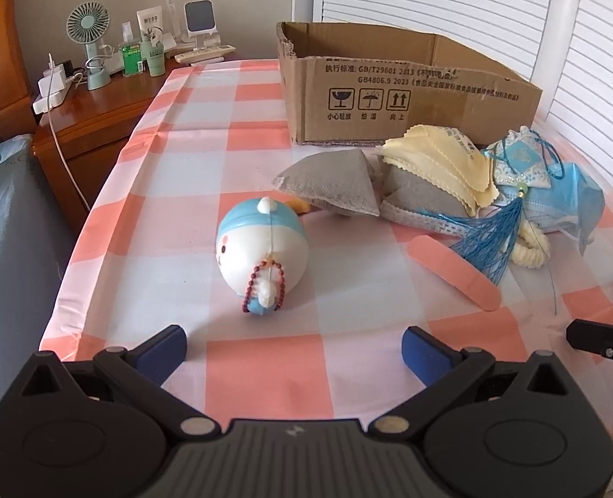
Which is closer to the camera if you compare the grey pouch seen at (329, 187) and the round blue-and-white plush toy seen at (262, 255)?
the round blue-and-white plush toy
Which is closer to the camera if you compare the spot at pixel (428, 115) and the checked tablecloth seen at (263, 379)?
the checked tablecloth seen at (263, 379)
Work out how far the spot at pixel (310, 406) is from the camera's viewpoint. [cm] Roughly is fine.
13 cm
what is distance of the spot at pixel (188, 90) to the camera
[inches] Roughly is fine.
14 in
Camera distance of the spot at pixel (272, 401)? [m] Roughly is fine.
0.13 m
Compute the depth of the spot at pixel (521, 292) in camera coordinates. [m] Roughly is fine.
0.17 m
